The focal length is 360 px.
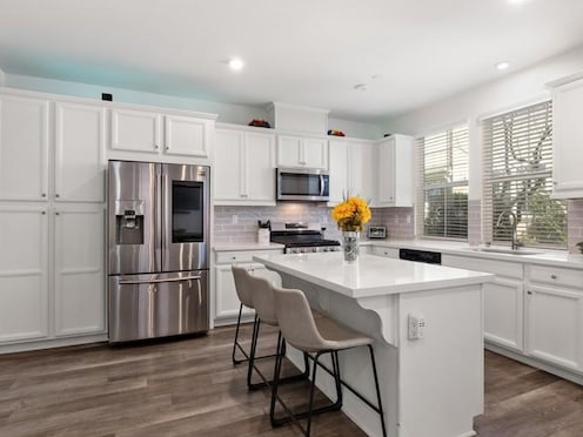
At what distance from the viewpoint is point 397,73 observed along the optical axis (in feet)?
12.1

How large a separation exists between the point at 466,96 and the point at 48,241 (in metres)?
4.62

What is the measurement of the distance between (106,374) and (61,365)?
1.58 feet

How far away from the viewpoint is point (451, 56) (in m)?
3.28

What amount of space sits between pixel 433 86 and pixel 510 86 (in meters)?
0.78

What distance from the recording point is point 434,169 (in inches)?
187

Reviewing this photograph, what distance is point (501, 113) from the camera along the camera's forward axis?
12.2 feet

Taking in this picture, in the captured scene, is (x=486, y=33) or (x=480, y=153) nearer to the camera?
(x=486, y=33)

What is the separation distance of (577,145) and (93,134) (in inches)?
165

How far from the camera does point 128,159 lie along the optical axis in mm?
3690

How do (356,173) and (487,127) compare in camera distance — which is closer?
(487,127)

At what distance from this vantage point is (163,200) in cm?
360

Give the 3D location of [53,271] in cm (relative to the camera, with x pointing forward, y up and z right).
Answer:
(343, -49, -216)

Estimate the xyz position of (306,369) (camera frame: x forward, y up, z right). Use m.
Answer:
(2.69, -1.12, 0.11)

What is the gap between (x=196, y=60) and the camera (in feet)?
11.3

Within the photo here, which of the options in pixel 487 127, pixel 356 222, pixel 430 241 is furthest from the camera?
pixel 430 241

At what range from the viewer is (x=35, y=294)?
11.1 feet

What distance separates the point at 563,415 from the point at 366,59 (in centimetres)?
312

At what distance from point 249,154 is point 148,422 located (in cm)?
310

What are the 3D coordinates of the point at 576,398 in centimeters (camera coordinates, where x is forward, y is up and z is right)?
(230, -120, 189)

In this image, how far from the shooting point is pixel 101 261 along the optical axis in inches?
141

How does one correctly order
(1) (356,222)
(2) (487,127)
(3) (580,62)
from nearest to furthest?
(1) (356,222) → (3) (580,62) → (2) (487,127)
